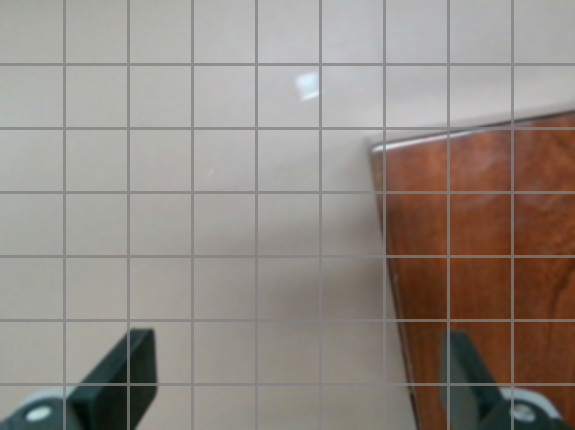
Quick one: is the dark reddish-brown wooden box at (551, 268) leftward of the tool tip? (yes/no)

No

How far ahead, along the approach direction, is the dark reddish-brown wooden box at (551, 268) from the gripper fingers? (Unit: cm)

22.9 centimetres

